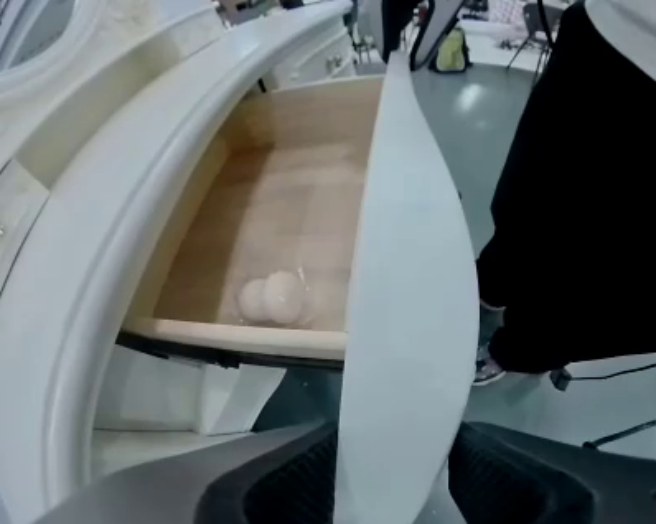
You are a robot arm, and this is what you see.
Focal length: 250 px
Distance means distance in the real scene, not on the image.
The segment joining point (427, 399) and point (164, 307) has a length of 0.298 m.
The distance between the lens and point (264, 315) is 0.203 m.
From the lens, point (396, 373) is about 0.074 m away.
The distance separating point (177, 210) and point (396, 373) is roughly 0.337 m.
Comparing how far point (427, 399) and point (164, 307) are from the camera, the farther is point (164, 307).
